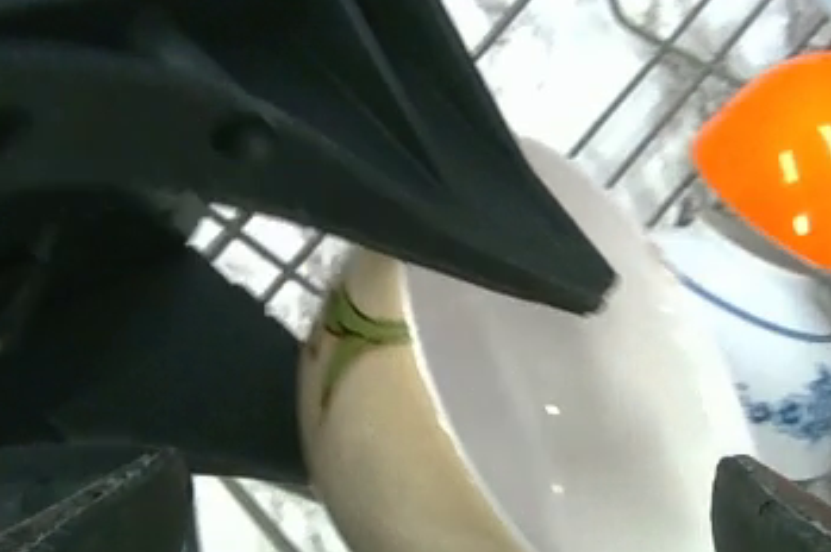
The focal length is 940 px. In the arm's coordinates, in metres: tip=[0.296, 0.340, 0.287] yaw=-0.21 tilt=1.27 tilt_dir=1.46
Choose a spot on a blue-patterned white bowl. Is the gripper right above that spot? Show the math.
Blue-patterned white bowl: at (777, 336)
Spot straight below the gripper: (448, 481)
Gap right in the picture ≈ 0.054 m
Gap up in the picture ≈ 0.077 m
Picture right, in the arm's axes = (cos(yaw), sin(yaw)) = (cos(-0.21), sin(-0.21)) = (0.978, -0.208)
Picture up, in the arm's axes = (-sin(yaw), cos(yaw)) = (0.208, 0.978)
Move = gap right × picture right + gap up × picture up = 0.054 × (0.978, -0.208) + 0.077 × (0.208, 0.978) = (0.069, 0.064) m
New position = tip + move = (0.296, 0.340) + (0.069, 0.064) = (0.365, 0.404) m
Distance to move = √(0.069² + 0.064²) = 0.094 m
Lined up (within 0.02 m)? 0.094 ≥ 0.02, so no
